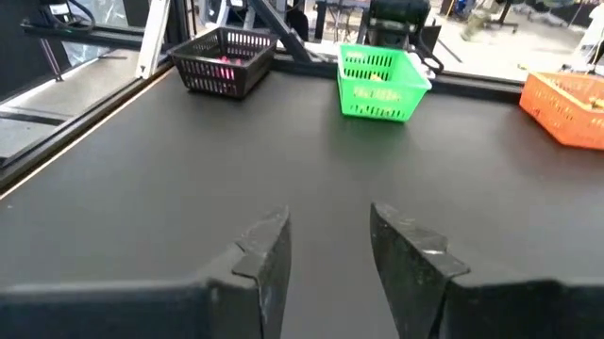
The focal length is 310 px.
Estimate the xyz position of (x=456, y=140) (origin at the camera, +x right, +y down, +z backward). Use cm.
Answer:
(19.8, -3.5, -39.1)

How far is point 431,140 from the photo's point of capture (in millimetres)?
385

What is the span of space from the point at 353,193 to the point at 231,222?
0.380 feet

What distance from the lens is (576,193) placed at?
32.3 centimetres

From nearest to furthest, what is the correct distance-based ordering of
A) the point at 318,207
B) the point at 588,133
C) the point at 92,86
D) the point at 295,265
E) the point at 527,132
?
the point at 295,265, the point at 318,207, the point at 588,133, the point at 527,132, the point at 92,86

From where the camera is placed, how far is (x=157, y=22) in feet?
1.512

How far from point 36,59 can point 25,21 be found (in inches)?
75.05

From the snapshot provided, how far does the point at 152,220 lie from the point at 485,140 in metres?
0.399

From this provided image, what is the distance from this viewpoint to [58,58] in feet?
6.867

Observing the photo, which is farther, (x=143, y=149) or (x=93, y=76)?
(x=93, y=76)

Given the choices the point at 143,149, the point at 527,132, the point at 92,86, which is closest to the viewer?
the point at 143,149

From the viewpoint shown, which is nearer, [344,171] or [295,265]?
[295,265]

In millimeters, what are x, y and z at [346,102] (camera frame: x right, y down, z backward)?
(59, -86, -400)

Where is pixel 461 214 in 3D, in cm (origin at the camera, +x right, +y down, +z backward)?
(14.7, 4.3, -28.0)

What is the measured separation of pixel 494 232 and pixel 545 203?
0.088 m

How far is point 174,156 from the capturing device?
1.017ft

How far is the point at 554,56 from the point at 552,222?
14.343 ft

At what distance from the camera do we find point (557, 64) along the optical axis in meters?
3.260

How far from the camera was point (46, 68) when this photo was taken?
2.017 m

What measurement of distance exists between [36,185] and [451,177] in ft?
1.284

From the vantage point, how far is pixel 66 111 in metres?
1.757

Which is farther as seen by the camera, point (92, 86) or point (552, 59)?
point (552, 59)

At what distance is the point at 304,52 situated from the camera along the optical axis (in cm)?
50.4
